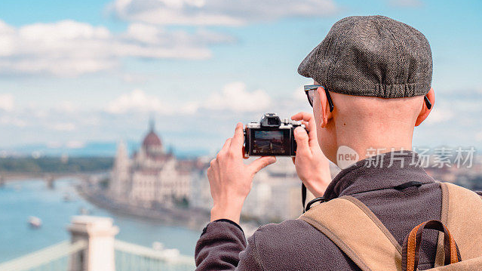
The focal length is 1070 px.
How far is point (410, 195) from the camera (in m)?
1.74
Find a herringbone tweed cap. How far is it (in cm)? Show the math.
Pixel: (371, 58)
Edges: (305, 58), (431, 61)
Span in pixels = √((431 - 305)² + (61 - 58)²) = 126 px
Actual span ≈ 21.0 cm
Depth = focal length × actual span / span in pixels = 1070 × 21.0 / 126 = 178.3 cm
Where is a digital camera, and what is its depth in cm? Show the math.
Pixel: (270, 137)
Edges: (244, 140), (304, 126)
Span in pixels = √((304 - 244)² + (140 - 126)²) = 62 px
Actual span ≈ 11.4 cm
Depth = focal length × actual span / span in pixels = 1070 × 11.4 / 62 = 196.7 cm
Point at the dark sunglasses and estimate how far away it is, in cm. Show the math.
Pixel: (331, 104)
Edges: (305, 93), (432, 104)
Span in pixels = √((432 - 305)² + (104 - 93)²) = 127 px
Actual span ≈ 22.3 cm
Depth = focal length × actual span / span in pixels = 1070 × 22.3 / 127 = 187.9 cm
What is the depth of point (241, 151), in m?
1.96
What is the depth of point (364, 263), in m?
1.66
